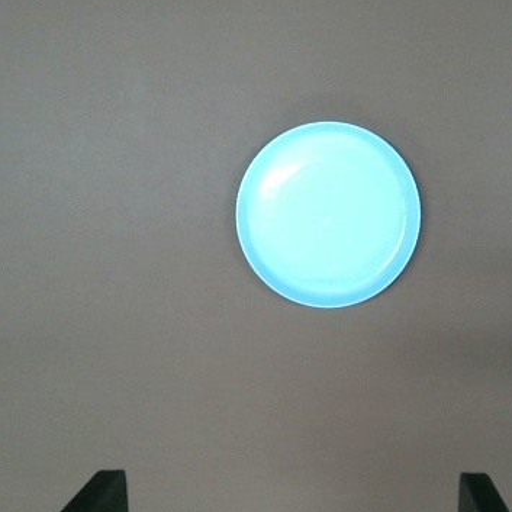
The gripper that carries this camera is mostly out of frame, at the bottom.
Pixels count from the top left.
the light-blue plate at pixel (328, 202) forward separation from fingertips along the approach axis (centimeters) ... 42.0
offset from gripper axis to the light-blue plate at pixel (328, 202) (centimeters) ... 1.0 to the right / 11.7 up
